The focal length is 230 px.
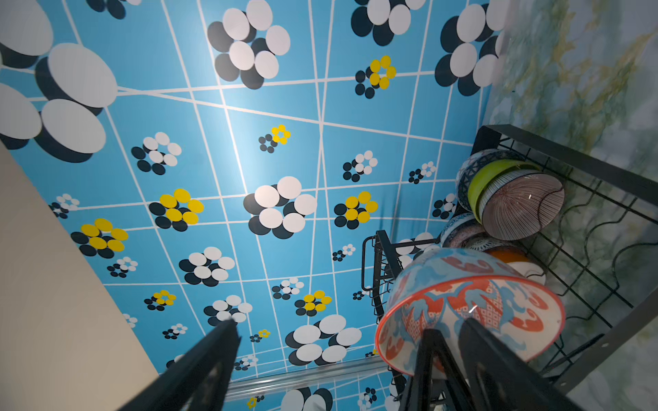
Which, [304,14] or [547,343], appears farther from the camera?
[304,14]

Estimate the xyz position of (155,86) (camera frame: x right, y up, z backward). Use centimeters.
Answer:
(-33.3, 19.1, -40.8)

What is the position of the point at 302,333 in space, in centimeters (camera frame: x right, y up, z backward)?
(-13.3, -41.9, -77.8)

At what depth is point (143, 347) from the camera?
0.707 metres

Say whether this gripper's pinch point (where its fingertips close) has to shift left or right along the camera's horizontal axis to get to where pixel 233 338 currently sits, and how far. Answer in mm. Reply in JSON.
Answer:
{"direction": "left", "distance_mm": 45}

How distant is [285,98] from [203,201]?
0.939ft

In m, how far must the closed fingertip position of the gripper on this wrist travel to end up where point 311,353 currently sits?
0.882

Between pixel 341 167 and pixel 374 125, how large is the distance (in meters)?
0.110

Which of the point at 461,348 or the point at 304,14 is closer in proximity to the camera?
the point at 461,348

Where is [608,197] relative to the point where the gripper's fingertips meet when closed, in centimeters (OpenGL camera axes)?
(32.6, 5.5, -18.6)

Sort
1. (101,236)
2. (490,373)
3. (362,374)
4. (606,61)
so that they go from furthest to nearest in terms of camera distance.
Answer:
(362,374), (101,236), (606,61), (490,373)

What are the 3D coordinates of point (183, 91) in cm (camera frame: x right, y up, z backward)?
(-28.9, 18.7, -41.7)

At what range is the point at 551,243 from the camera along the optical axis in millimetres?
355

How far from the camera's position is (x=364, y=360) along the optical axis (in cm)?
89.7

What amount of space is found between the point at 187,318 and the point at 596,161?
933mm

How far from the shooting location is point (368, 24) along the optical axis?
41.1cm

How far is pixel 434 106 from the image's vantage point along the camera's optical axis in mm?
493

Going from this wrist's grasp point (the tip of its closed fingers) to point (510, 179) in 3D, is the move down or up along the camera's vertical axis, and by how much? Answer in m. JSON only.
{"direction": "up", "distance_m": 0.080}

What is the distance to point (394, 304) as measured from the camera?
0.158 m

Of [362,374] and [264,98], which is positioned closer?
[264,98]

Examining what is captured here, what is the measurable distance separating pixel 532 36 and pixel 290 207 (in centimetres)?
54.1

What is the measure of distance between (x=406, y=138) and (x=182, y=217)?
1.772ft

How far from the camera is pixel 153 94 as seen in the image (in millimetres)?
413

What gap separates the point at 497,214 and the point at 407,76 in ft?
0.966

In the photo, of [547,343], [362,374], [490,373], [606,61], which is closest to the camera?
[490,373]

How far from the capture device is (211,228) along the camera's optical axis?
0.554 m

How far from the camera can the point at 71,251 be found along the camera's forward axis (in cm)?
52.7
